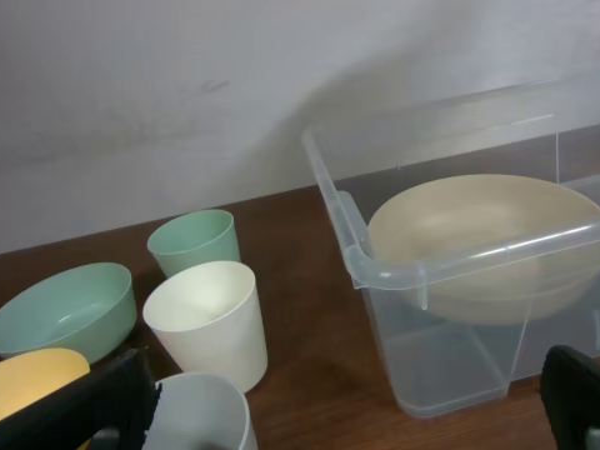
- The yellow bowl seen at (16, 381) closer than 20 cm to the fingertips?
- no
- In this image, is the pale green bowl seen at (74, 313) less than 69 cm from the tips of the fingers?
- yes
